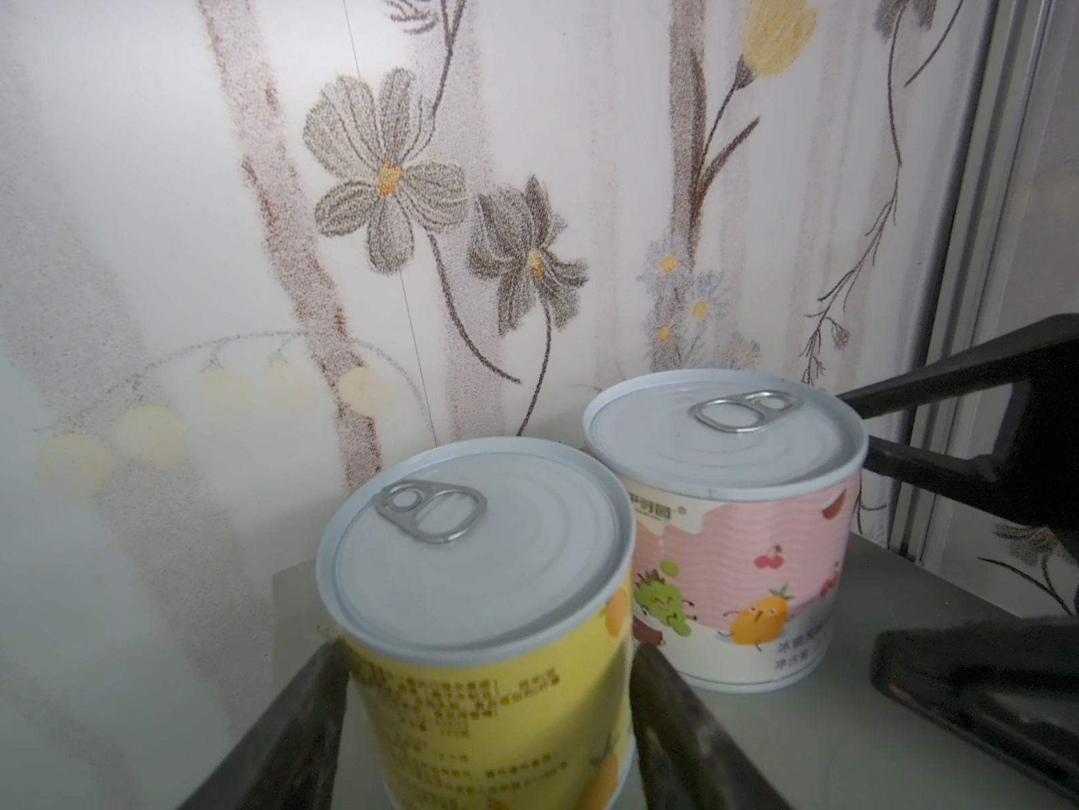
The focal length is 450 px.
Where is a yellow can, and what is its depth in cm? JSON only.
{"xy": [479, 549], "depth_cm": 10.3}
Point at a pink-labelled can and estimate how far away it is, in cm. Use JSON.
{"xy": [735, 453], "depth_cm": 12.3}
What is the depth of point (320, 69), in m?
0.240
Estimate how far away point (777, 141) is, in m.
0.379
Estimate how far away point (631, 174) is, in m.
0.334
